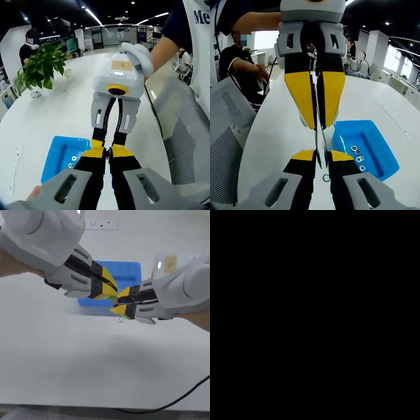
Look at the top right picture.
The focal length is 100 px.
Input: Roughly how far is the container at (376, 155) from the spot at pixel (377, 74) in the actual scene? Use metres. No need to be exact.
Output: Approx. 4.0 m
Input: Which is the closer of the two, the spot at pixel (265, 58) or the container at (376, 155)?
Output: The container at (376, 155)
Input: Depth of the spot at pixel (387, 99) from the viewer? Use metres. No need to be exact.
Output: Approx. 0.5 m
